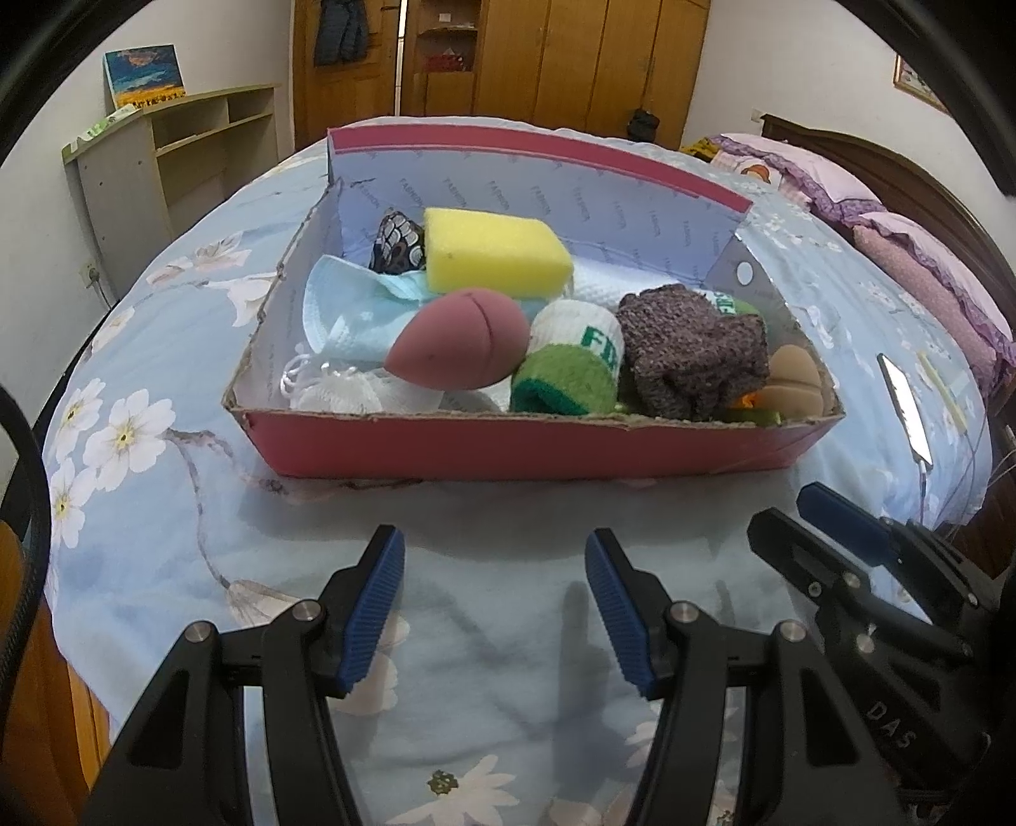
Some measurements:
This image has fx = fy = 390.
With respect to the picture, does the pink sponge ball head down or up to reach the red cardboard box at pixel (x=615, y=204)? Up.
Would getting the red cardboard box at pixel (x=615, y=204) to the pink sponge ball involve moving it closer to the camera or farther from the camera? Closer.
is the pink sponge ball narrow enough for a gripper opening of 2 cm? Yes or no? No.
